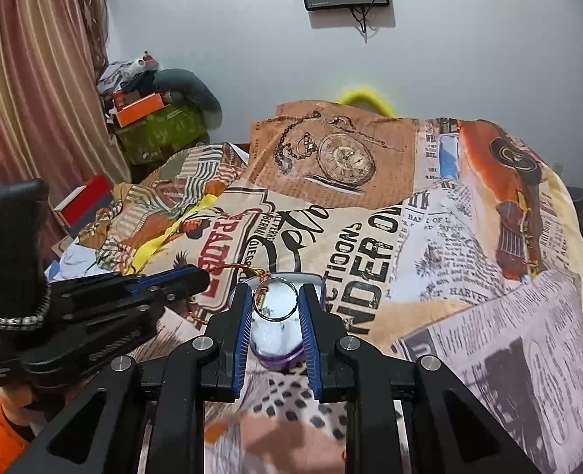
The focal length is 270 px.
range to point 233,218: 0.389 m
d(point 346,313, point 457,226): 0.195 m
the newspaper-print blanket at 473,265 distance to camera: 0.249 m
